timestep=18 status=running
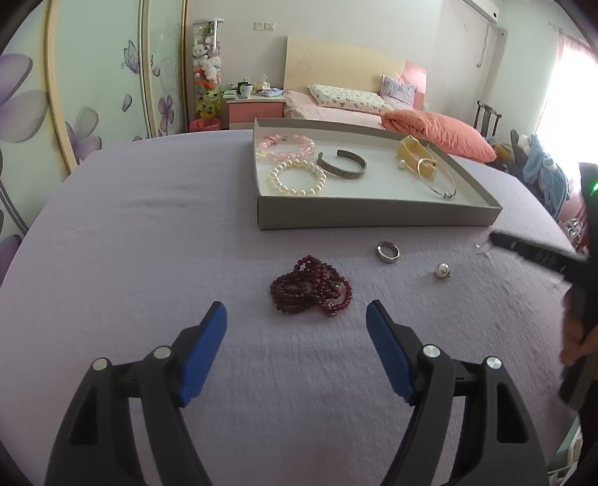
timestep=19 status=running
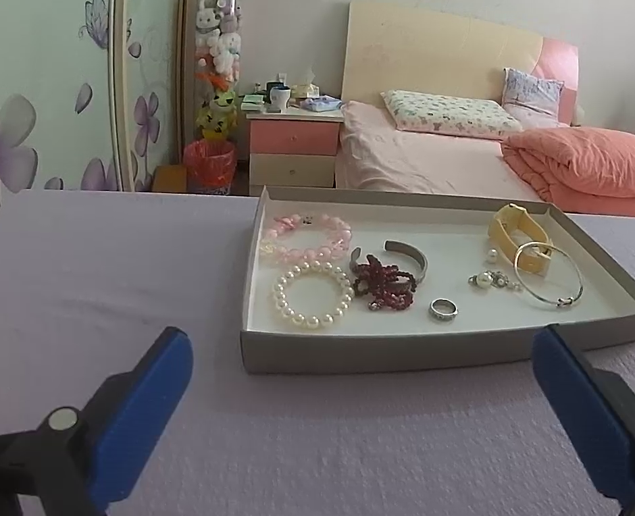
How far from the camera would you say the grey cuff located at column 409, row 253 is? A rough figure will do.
roughly 0.37 meters
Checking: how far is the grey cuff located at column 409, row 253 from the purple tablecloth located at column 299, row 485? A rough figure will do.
roughly 0.24 meters
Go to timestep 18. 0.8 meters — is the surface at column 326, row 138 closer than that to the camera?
yes
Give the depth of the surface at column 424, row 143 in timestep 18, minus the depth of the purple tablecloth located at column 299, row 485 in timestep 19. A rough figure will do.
0.19 meters
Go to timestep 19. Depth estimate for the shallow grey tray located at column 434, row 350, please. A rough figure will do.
roughly 0.24 meters
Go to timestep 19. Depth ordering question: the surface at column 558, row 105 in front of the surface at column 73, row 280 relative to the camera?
no
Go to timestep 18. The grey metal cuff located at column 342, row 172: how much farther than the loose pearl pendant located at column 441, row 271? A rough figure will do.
roughly 0.09 meters
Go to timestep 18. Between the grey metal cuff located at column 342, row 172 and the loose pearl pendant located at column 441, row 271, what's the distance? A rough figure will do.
roughly 0.16 meters
